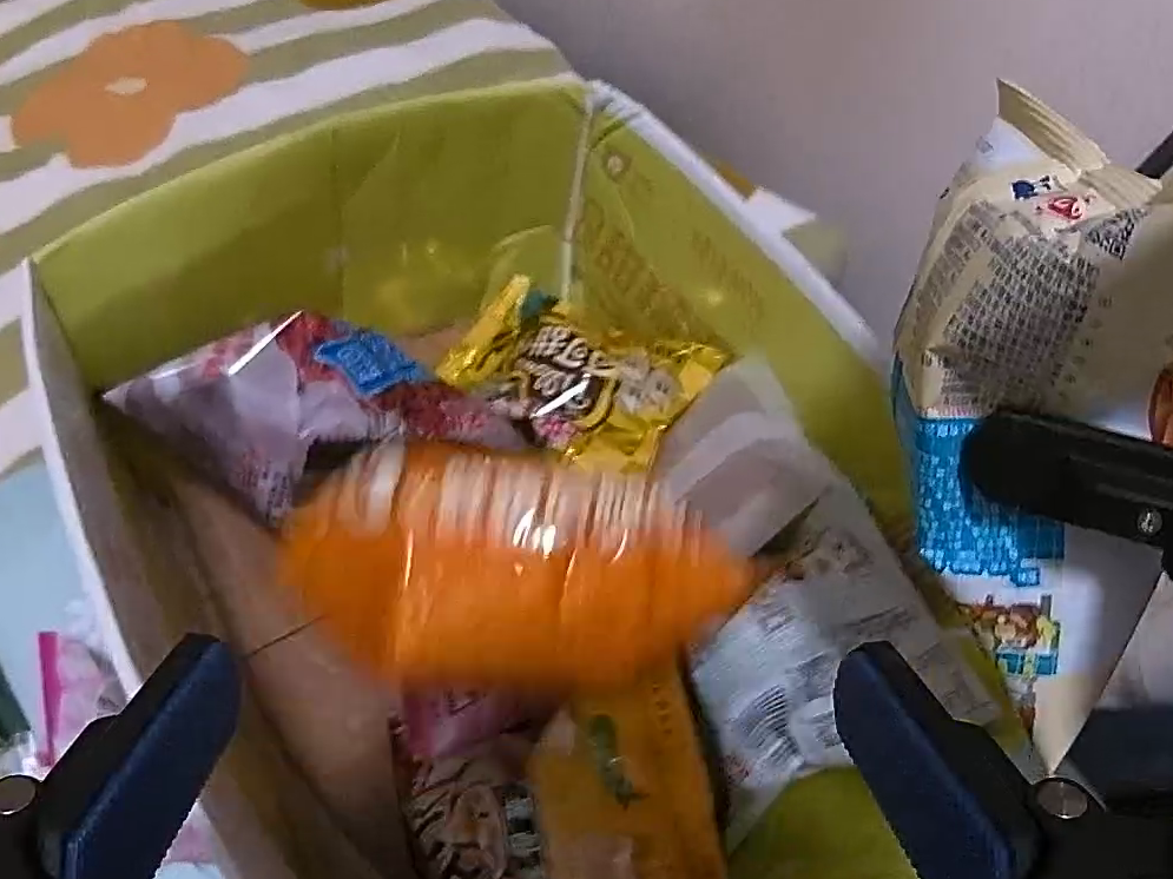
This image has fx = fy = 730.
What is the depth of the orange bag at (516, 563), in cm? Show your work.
Real size: about 5.5 cm
Edges: (503, 687), (529, 455)
Apparent size = sqrt((529 - 503)^2 + (687 - 455)^2) = 233 px
Depth = focal length * real size / apparent size = 730 * 5.5 / 233 = 17.2 cm
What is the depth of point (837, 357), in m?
0.253
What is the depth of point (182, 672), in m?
0.090
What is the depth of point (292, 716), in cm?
24.9
